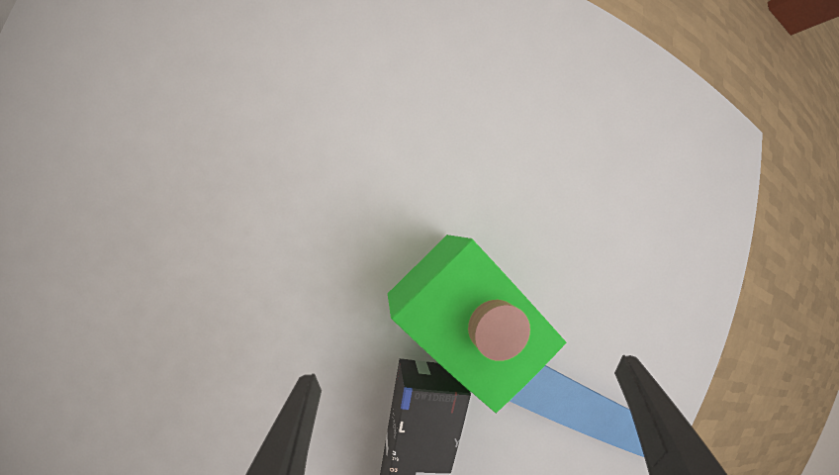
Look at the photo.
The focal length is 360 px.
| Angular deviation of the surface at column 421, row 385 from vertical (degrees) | 2 degrees |
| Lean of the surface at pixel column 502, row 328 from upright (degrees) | 90 degrees |
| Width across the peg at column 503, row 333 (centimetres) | 2.2 cm |
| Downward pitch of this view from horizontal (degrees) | 83 degrees |
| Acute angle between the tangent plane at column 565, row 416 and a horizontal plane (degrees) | 0 degrees |
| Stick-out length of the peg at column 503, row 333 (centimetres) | 1.1 cm |
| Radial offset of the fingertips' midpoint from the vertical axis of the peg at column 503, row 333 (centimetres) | 2.1 cm |
